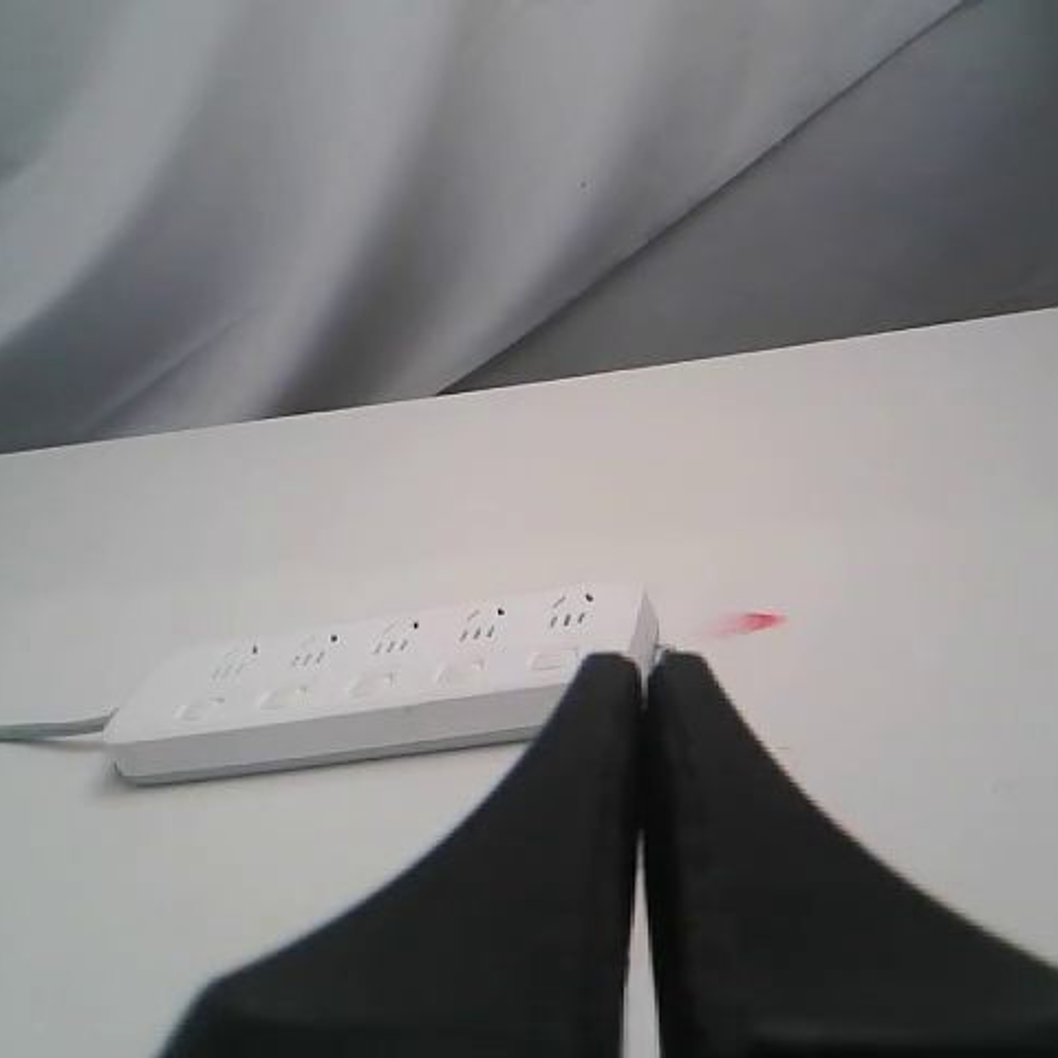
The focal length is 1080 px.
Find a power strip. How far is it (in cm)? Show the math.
Pixel: (450, 677)
Edges: (103, 734), (654, 645)
Span in pixels = √((654 − 103)² + (734 − 645)²) = 558 px
Real span ≈ 24.5 cm
Distance from the camera = focal length × real span ÷ span in pixels = 1080 × 24.5 ÷ 558 = 47.4 cm
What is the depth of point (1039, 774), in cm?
34.6
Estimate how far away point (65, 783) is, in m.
0.50
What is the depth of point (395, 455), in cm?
73.7
